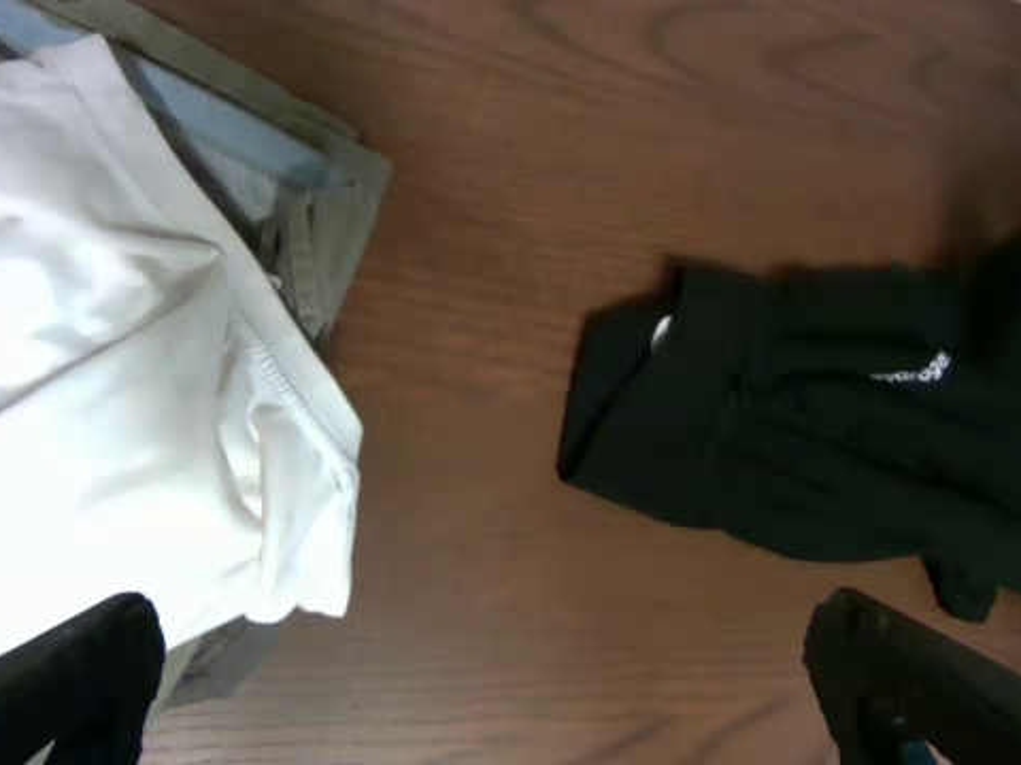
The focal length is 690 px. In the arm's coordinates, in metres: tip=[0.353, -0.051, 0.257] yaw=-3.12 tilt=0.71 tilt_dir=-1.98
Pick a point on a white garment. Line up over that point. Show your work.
White garment: pixel (15, 364)
Where the gripper would land: (325, 548)
Offset right in the image ~ -0.106 m
Offset up in the image ~ 0.060 m
Image right, in the arm's axes = (cos(yaw), sin(yaw)) = (cos(-3.12), sin(-3.12)) = (-1.000, -0.022)
Image up, in the arm's axes = (-sin(yaw), cos(yaw)) = (0.022, -1.000)
Move = offset right * image right + offset up * image up = -0.106 * (-1.000, -0.022) + 0.060 * (0.022, -1.000) = (0.107, -0.058) m
Target = tip + move = (0.353, -0.051) + (0.107, -0.058) = (0.460, -0.109) m
Length of the move = sqrt(0.107**2 + (-0.058)**2) = 0.122 m
Lined up before the move (within 0.02 m)? 0.122 >= 0.02, so no
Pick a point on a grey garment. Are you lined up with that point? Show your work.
Grey garment: pixel (324, 213)
Where the gripper would land: (325, 548)
Offset right in the image ~ -0.009 m
Offset up in the image ~ 0.129 m
Image right, in the arm's axes = (cos(yaw), sin(yaw)) = (cos(-3.12), sin(-3.12)) = (-1.000, -0.022)
Image up, in the arm's axes = (-sin(yaw), cos(yaw)) = (0.022, -1.000)
Move = offset right * image right + offset up * image up = -0.009 * (-1.000, -0.022) + 0.129 * (0.022, -1.000) = (0.012, -0.129) m
Target = tip + move = (0.353, -0.051) + (0.012, -0.129) = (0.365, -0.180) m
Length of the move = sqrt(0.012**2 + (-0.129)**2) = 0.130 m
Lined up (within 0.02 m)? 0.130 >= 0.02, so no
